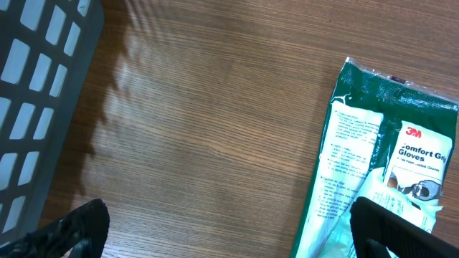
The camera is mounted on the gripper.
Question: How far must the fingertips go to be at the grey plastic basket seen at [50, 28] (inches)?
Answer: Around 7.1 in to the grey plastic basket seen at [50, 28].

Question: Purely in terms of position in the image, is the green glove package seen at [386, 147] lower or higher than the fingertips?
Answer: In the image, the green glove package seen at [386, 147] appears higher than the fingertips.

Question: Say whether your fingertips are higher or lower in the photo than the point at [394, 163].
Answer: In the photo, the fingertips appear lower than the point at [394, 163].

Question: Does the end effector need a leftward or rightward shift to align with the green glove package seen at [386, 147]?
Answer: Easy: right.

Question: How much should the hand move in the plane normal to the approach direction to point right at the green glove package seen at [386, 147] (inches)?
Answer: The in-plane displacement from the gripper axis to the green glove package seen at [386, 147] amounts to 6.1 in right and 1.8 in down.

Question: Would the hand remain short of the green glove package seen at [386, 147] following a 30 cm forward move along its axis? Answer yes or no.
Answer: No

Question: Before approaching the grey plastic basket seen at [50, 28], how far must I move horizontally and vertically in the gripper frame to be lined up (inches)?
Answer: In the end effector's frame, pointing the fingers straight at the grey plastic basket seen at [50, 28] calls for a shift of 5.1 in left and 2.5 in up.

